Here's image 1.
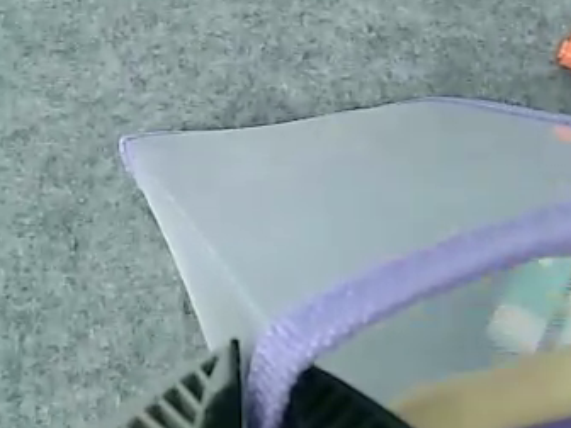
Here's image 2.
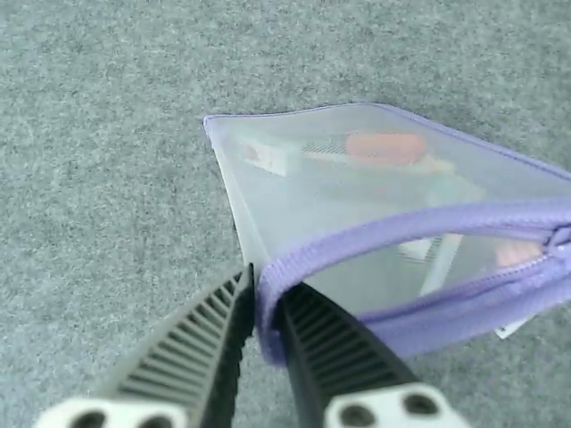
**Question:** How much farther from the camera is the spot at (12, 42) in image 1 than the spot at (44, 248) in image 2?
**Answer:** 4.5 cm.

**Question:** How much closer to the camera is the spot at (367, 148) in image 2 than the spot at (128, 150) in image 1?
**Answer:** 5.1 cm.

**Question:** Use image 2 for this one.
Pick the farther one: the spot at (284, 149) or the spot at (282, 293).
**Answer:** The spot at (284, 149).

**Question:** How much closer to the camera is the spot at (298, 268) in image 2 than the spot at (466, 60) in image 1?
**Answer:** 21.5 cm.

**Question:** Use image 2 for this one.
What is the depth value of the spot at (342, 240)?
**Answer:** 10.9 cm.

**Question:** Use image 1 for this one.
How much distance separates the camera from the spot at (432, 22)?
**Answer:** 33.0 cm.

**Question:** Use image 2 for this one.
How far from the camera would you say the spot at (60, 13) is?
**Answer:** 31.2 cm.

